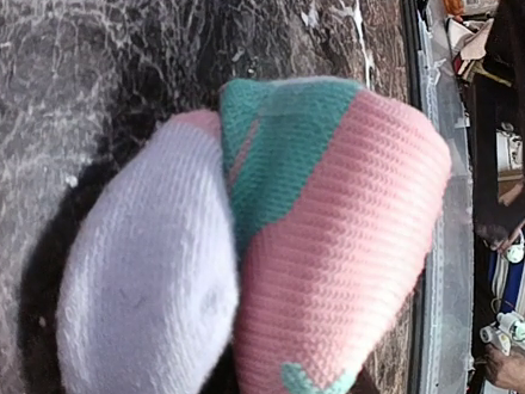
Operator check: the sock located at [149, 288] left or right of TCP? Left
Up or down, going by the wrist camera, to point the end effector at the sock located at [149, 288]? Up
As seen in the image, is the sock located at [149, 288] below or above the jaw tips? Above
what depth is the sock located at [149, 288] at 0.060 m
